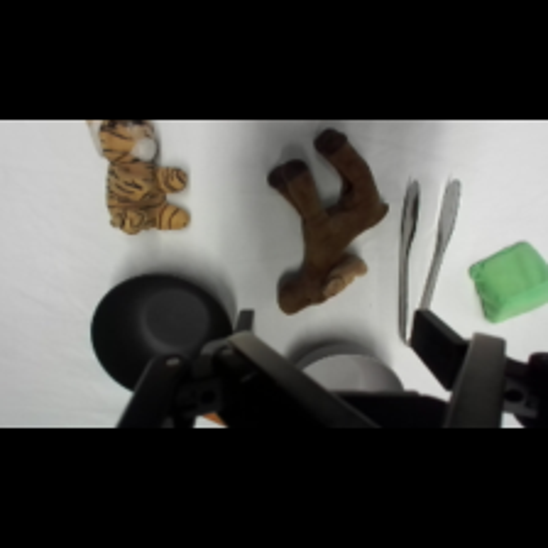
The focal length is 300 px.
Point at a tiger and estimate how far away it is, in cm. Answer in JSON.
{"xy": [138, 177], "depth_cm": 30.1}
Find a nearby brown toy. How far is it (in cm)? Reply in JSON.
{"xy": [326, 221], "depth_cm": 34.2}
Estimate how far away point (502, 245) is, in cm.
41.6
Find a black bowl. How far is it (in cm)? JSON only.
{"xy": [157, 329], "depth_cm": 42.2}
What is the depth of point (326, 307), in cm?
43.1
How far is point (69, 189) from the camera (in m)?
0.37
